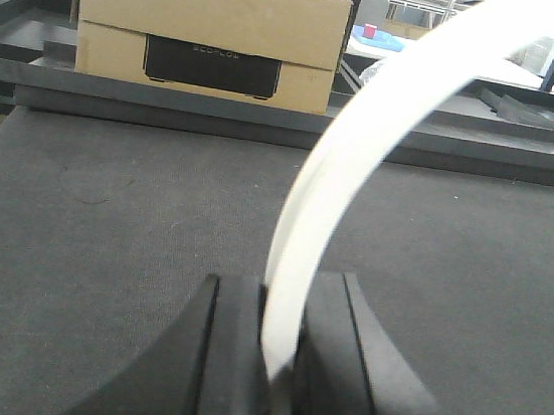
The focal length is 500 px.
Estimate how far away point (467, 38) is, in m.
0.083
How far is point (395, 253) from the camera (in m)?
0.740
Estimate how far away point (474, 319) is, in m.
0.645
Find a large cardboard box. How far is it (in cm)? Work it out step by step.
Location: (198, 29)
Opposite edges: (80, 6), (339, 52)
Size in pixels = sqrt((339 - 80)^2 + (52 - 6)^2) = 263 px
True size ≈ 45.7 cm
Depth = focal length * true size / size in pixels = 500 * 45.7 / 263 = 86.9 cm
